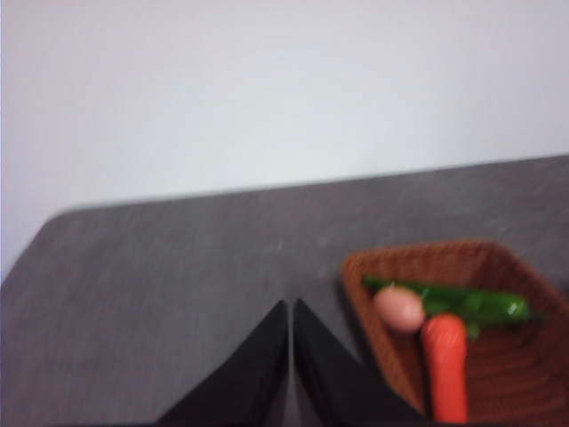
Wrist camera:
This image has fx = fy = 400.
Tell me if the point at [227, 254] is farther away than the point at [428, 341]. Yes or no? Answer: yes
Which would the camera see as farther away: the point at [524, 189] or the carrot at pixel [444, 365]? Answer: point at [524, 189]
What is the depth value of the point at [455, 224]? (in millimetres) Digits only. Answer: 633
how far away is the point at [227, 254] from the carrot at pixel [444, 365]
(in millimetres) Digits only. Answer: 335
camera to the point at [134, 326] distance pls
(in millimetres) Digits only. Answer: 471
